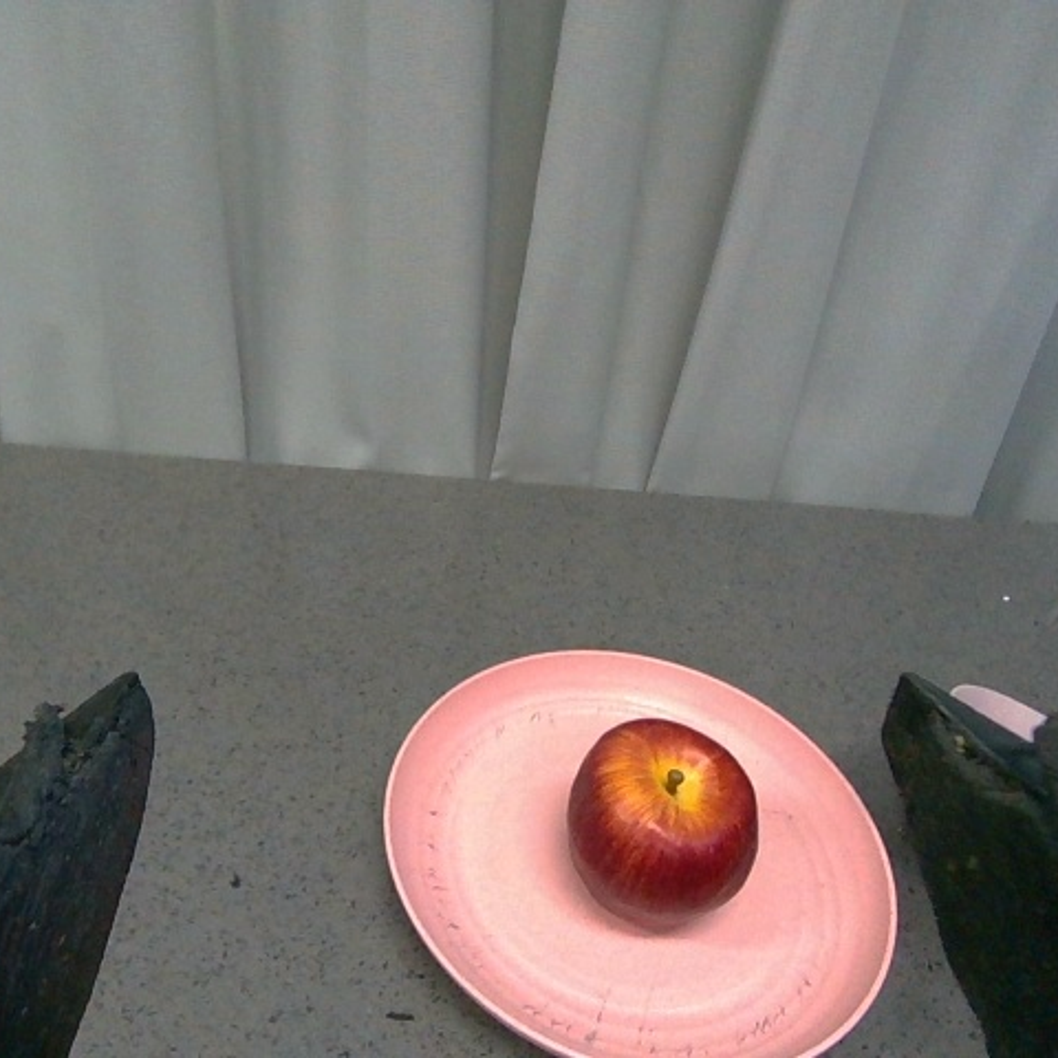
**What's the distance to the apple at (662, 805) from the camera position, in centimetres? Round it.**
35 cm

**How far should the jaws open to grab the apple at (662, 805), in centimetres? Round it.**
8 cm

